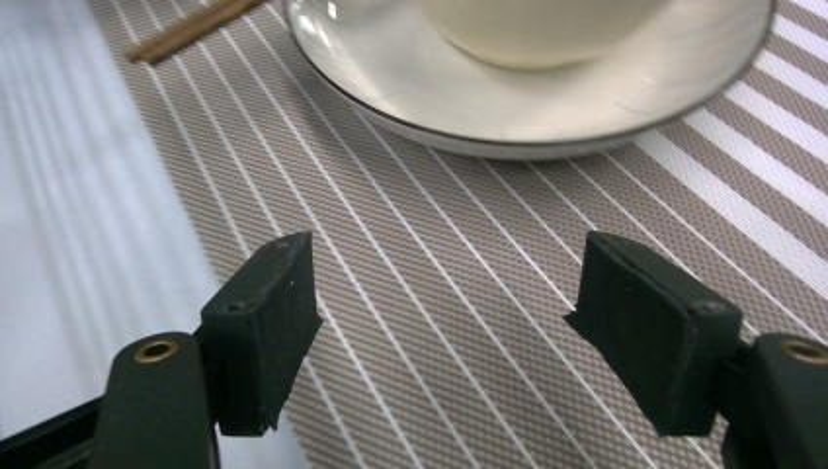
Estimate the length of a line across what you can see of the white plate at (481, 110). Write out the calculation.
Real size ≈ 13.4 cm
Edges: (327, 79), (733, 79)
Size in pixels = 733 - 327 = 406 px
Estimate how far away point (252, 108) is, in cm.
18.0
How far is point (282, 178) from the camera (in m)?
0.162
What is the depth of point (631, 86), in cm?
15.9
